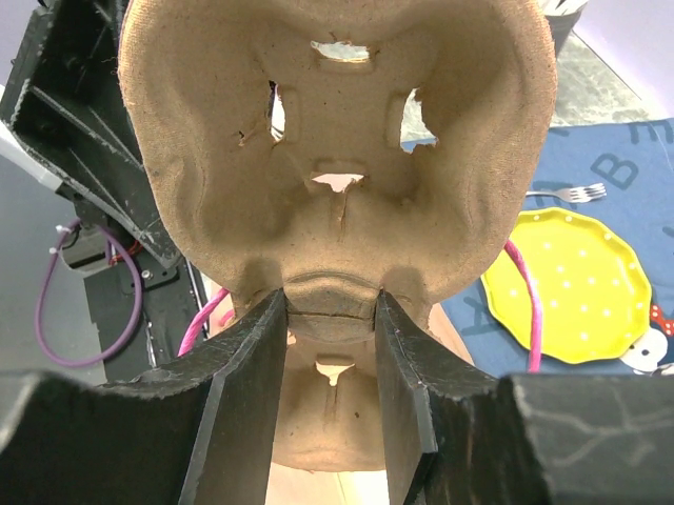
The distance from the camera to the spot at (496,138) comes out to 10.5cm.
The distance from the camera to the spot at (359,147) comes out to 14.5cm.
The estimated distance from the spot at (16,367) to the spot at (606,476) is 61.7cm.
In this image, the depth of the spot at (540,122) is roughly 9.9cm.
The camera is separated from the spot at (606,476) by 2.8cm.
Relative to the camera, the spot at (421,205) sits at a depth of 14.3cm.
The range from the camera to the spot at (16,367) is 48.0cm.
